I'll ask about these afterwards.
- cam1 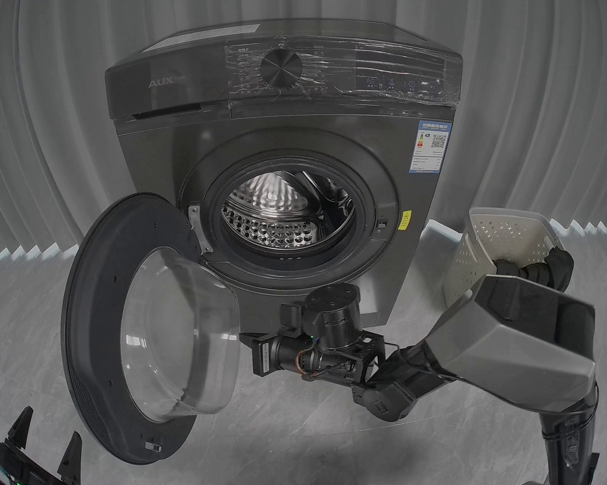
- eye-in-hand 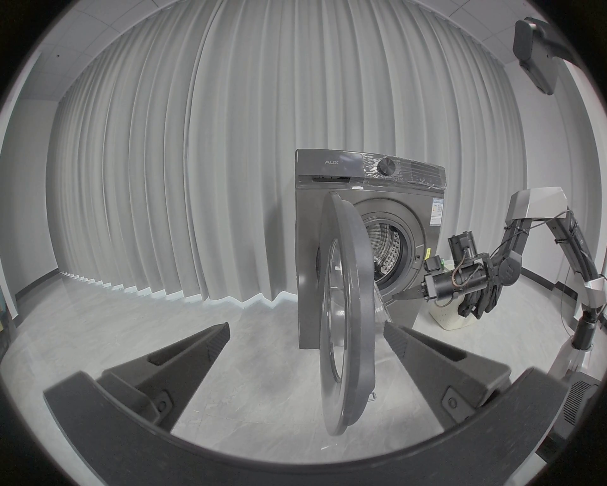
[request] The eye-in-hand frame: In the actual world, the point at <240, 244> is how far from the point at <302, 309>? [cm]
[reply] ~55.6 cm
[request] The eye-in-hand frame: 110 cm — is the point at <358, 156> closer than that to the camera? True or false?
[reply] true
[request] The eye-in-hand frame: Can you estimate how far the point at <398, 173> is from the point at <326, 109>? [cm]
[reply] ~66.1 cm
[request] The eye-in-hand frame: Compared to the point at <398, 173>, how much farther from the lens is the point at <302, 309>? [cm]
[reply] ~13.8 cm
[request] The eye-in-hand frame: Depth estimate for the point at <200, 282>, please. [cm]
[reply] ~98.9 cm
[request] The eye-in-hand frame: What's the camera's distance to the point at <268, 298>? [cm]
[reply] ~108.9 cm
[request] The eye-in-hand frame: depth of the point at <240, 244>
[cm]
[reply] ~95.5 cm
